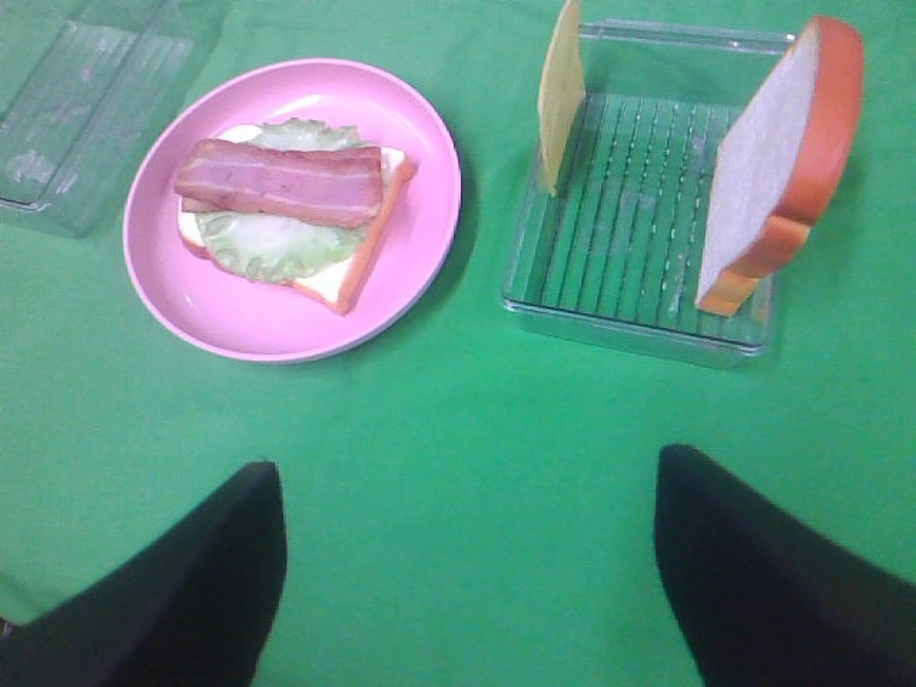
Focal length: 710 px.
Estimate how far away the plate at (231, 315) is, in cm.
44.3
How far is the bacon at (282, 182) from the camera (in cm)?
45.2
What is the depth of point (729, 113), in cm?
45.0
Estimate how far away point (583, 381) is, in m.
0.389
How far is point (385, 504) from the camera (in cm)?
37.7
